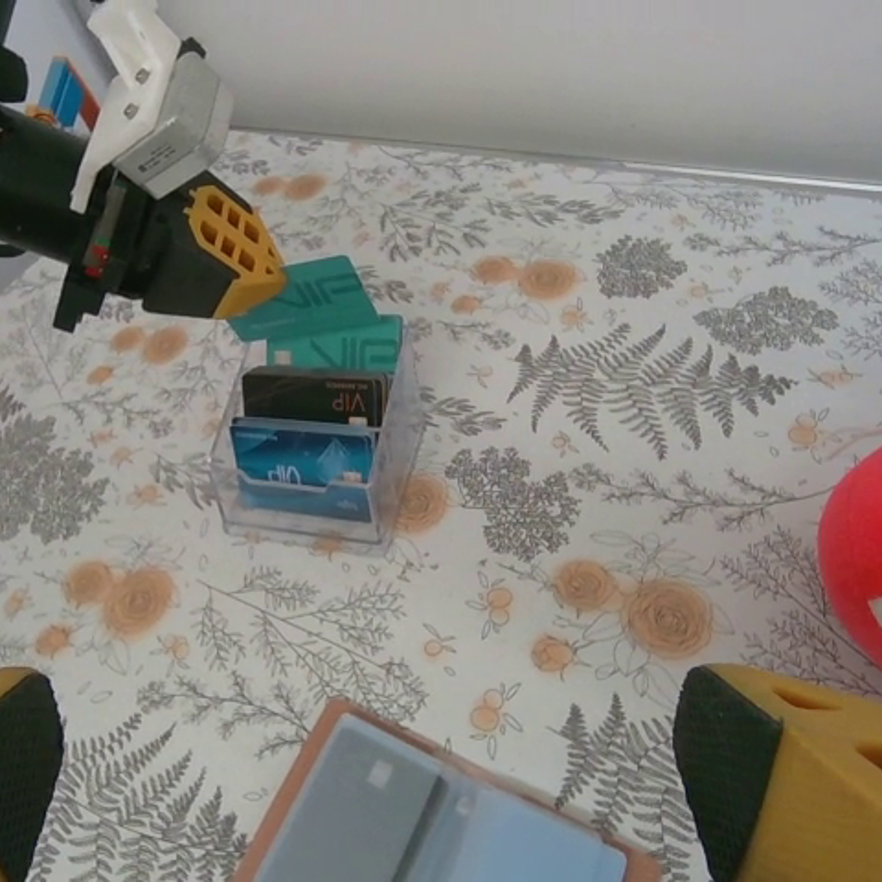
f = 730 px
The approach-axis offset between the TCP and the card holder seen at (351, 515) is 284 mm.
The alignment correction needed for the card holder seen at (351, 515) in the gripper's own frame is 8 mm left and 150 mm down.
